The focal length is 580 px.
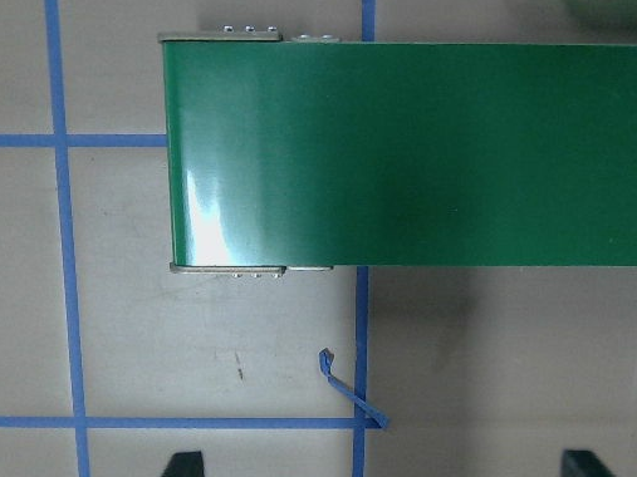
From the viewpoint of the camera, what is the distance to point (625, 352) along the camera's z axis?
1.594 ft

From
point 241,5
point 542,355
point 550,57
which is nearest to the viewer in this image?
point 550,57

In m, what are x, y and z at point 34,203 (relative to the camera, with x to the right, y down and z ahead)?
(-0.228, -0.028, 0.477)

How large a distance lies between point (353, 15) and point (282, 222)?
176 mm

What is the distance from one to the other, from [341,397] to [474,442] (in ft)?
0.409

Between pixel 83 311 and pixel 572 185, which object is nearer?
pixel 572 185

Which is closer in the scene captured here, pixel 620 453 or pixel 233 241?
pixel 233 241

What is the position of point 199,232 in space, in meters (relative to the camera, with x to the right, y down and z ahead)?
(-0.082, -0.004, 0.402)

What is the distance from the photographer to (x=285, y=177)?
39.4 centimetres

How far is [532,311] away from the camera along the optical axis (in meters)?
0.482

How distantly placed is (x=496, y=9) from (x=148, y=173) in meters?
0.301

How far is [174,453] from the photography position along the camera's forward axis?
51.0 centimetres

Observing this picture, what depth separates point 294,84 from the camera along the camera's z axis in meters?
0.384

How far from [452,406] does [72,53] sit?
42.2 cm

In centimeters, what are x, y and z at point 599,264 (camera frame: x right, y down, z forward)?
(19.7, 1.8, 39.8)

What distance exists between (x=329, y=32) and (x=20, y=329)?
352mm

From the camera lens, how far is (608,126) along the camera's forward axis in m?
0.384

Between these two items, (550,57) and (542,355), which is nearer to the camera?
(550,57)

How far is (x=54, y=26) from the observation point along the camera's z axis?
45.4 cm

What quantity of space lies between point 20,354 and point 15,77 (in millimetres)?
227

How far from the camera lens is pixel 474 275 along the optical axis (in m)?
0.478

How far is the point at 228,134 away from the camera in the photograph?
0.391m

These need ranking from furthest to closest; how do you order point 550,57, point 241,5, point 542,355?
point 542,355
point 241,5
point 550,57
